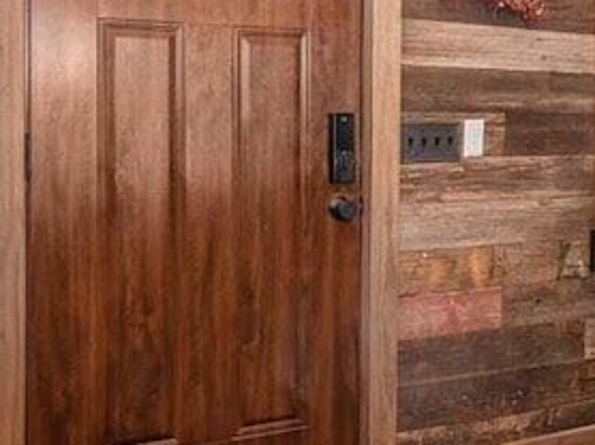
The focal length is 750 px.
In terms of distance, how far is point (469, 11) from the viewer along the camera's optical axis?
7.90 ft

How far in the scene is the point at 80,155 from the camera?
80.5 inches

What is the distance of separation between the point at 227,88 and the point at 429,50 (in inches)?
26.6

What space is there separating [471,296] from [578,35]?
3.25 feet

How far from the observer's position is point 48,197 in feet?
6.64

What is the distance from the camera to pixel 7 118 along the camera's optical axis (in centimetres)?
189

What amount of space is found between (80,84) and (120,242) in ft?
1.50

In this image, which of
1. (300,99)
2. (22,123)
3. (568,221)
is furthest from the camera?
(568,221)

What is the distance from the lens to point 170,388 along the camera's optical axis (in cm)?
224

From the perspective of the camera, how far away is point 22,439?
6.66 feet

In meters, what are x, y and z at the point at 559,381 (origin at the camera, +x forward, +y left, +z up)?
(2.75, -0.93, -0.55)

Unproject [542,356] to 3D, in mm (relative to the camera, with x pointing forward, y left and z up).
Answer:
(2703, -854, -455)

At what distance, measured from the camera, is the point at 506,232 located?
101 inches

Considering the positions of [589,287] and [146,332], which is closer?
[146,332]

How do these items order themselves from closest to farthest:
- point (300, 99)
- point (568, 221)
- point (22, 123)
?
point (22, 123), point (300, 99), point (568, 221)

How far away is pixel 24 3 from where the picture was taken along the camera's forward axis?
1.88 meters

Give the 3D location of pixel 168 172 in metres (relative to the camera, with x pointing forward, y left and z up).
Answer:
(2.14, 0.37, 0.15)

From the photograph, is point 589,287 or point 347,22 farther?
point 589,287

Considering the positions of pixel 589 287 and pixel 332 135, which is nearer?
pixel 332 135

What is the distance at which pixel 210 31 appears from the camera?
2115 millimetres

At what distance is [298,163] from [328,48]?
367mm

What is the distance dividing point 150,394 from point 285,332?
43cm

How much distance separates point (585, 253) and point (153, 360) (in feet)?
5.11
